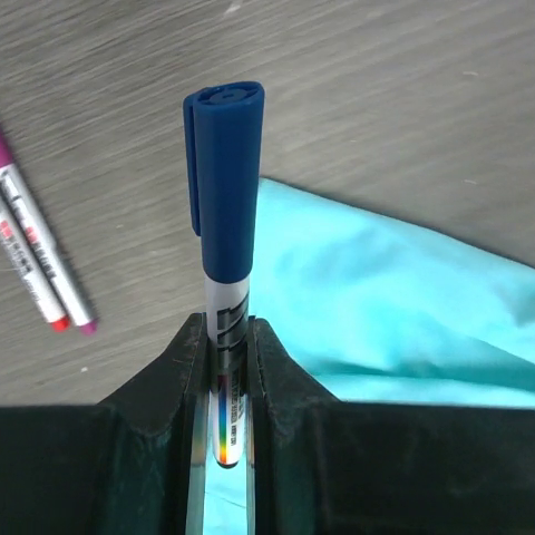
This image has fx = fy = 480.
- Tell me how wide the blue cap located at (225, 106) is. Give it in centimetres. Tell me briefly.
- 1.3 centimetres
